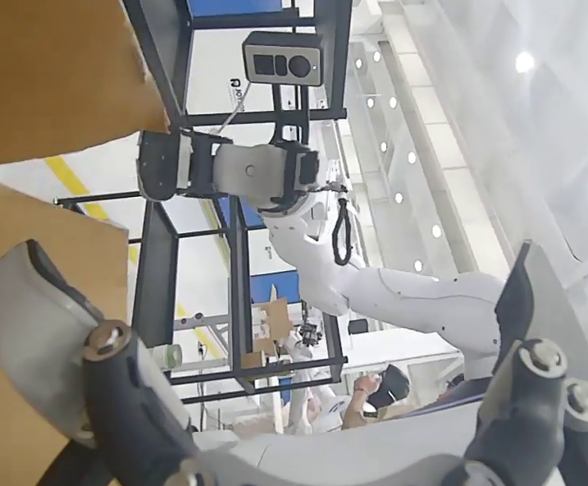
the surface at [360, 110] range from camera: 609 centimeters
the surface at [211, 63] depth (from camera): 321 centimeters
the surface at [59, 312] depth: 8 centimeters
